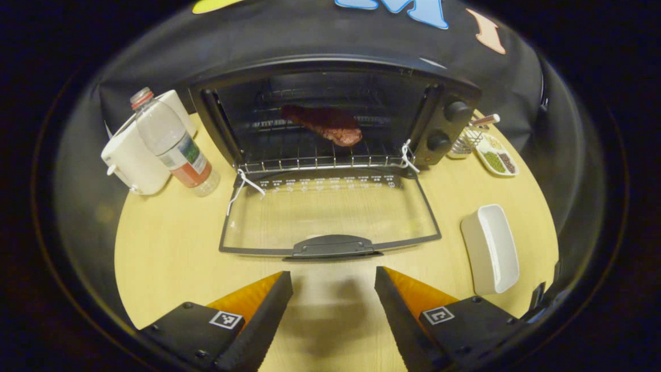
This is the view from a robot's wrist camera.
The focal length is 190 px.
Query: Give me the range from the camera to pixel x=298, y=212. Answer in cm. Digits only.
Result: 24.1
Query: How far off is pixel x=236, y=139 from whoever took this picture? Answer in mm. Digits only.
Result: 225
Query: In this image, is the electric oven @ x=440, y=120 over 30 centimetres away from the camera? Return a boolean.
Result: false
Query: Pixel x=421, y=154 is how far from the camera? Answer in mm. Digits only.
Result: 244
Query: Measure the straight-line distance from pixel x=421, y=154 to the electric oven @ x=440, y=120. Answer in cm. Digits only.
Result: 7.0
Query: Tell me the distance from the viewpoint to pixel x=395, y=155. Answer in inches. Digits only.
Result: 9.6
